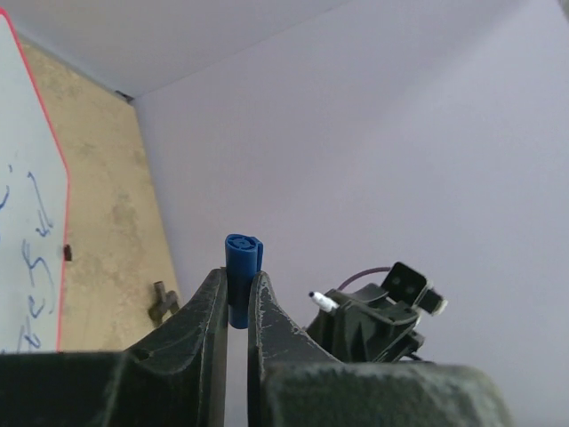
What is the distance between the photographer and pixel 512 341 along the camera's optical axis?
0.72 meters

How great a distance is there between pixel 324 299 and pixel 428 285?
0.557 ft

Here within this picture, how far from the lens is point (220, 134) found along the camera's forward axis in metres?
0.90

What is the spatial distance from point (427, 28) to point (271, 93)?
0.35 m

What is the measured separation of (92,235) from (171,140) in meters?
0.37

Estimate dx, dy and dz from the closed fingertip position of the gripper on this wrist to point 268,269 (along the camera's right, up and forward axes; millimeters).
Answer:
(-21, -99, 698)

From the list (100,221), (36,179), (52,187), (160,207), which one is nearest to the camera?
(36,179)

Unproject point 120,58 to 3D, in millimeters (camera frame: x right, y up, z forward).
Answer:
(-351, 331, 792)

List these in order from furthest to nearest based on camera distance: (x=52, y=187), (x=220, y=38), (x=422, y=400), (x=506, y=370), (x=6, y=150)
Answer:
(x=220, y=38) → (x=506, y=370) → (x=52, y=187) → (x=6, y=150) → (x=422, y=400)

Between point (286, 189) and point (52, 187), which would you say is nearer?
point (52, 187)

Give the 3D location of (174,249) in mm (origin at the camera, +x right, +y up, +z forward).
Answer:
(-264, -86, 899)

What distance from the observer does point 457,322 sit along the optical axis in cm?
74.6

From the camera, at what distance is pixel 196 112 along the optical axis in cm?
92.4

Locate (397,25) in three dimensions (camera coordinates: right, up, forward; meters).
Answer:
(0.239, 0.400, 0.828)

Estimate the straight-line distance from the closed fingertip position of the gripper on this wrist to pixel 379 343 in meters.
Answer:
0.24

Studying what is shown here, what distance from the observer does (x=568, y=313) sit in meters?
0.70

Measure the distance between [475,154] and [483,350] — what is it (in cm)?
37.3

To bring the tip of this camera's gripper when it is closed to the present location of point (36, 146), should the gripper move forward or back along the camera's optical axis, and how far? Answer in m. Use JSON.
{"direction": "forward", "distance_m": 0.277}

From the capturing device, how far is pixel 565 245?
71.5cm

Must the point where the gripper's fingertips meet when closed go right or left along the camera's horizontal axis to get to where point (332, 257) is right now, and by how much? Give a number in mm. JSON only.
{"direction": "right", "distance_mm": 116}

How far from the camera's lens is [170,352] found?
0.237ft

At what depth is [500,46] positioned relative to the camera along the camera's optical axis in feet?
2.55

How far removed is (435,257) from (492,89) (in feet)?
1.14

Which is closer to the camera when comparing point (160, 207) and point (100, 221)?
point (100, 221)

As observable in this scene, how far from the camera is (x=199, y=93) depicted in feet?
3.04

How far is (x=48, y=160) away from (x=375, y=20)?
714 millimetres

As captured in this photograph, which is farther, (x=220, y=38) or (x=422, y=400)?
(x=220, y=38)
